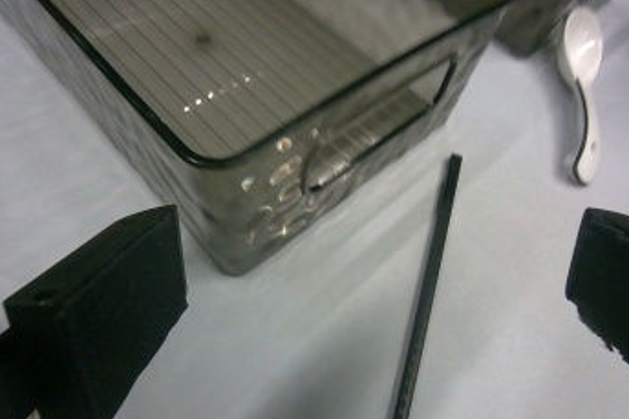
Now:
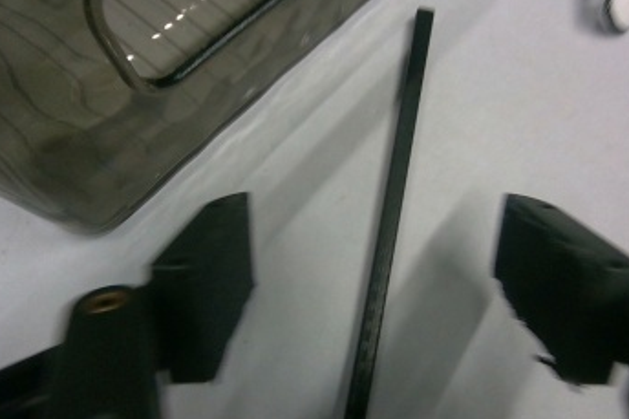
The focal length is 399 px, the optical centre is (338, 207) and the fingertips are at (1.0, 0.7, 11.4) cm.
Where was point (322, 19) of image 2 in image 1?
[394, 153]
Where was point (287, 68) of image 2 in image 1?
[365, 181]
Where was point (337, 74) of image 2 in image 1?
[396, 189]
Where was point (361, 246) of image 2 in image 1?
[408, 306]
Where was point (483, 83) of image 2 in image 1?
[492, 208]
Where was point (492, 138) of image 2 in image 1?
[497, 245]
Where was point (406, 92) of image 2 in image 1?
[442, 208]
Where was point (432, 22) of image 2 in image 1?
[460, 164]
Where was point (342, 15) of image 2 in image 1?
[404, 151]
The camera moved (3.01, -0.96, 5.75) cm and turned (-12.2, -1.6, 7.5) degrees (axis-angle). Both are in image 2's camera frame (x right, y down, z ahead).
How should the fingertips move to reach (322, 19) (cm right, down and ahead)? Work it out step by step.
Same point in image 1: (394, 153)
Lens distortion: small
Without the rotation = (394, 153) rotated by (12.2, 1.6, -7.5) degrees = (395, 54)
Disparity in x = 395 − 322 = 73 px
Pixels from centre = 395 − 338 = 57 px
Depth = (focal length × move right − pixels from centre × move ahead) / disparity = (399 × 3.01 − 57 × 5.75) / 73 = (1200.99 − 327.75) / 73 = 873.24 / 73 = 12.0 cm
Right of the camera = (x − centre x) × depth / focal length = (322 − 338) × 12.0 / 399 = -0.5 cm
Down from the camera = (y − centre y) × depth / focal length = (19 − 207) × 12.0 / 399 = -5.7 cm
From the fingertips = (right, down, depth) − fingertips = (-0.5, -5.7, 12.0) − (1.0, 0.7, 11.4) = (-1.5, -6.4, 0.6) cm
Between the fingers? no
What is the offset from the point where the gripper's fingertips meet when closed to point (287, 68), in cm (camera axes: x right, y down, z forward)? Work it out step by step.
Same point in image 1: (365, 181)
Lens distortion: small
Without the rotation = (365, 181) rotated by (12.2, 1.6, -7.5) degrees = (368, 89)
Disparity in x = 368 − 287 = 81 px
Pixels from centre = 368 − 338 = 30 px
Depth = (focal length × move right − pixels from centre × move ahead) / disparity = (399 × 3.01 − 30 × 5.75) / 81 = (1200.99 − 172.5) / 81 = 1028.49 / 81 = 12.7 cm
Right of the camera = (x − centre x) × depth / focal length = (287 − 338) × 12.7 / 399 = -1.6 cm
Down from the camera = (y − centre y) × depth / focal length = (68 − 207) × 12.7 / 399 = -4.4 cm
From the fingertips = (right, down, depth) − fingertips = (-1.6, -4.4, 12.7) − (1.0, 0.7, 11.4) = (-2.6, -5.1, 1.3) cm
Between the fingers? no
